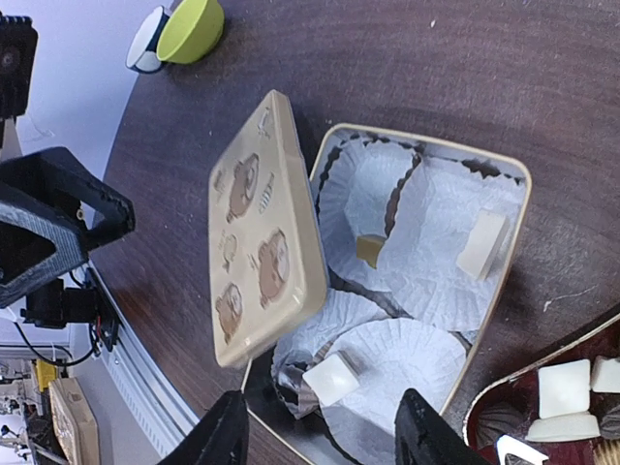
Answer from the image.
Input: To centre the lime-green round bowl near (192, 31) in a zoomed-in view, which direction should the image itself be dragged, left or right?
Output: right
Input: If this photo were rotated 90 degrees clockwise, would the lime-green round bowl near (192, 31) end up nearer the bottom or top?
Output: top
